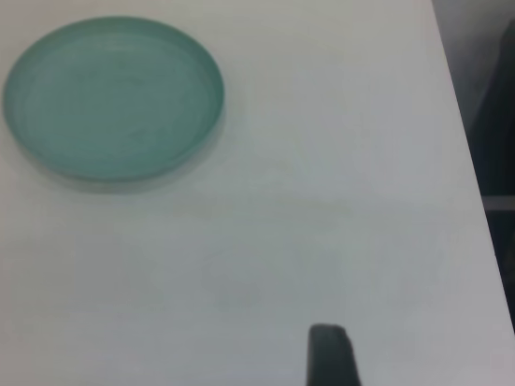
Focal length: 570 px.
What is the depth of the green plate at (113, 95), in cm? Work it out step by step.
True size ≈ 20.8 cm
Opposite edges: (3, 99), (223, 99)
Apparent size = 223 - 3 = 220 px
Distance = focal length × true size / apparent size = 570 × 20.8 / 220 = 53.9 cm
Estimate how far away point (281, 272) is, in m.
0.48
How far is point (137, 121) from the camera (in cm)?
54.7
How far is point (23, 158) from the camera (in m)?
0.52
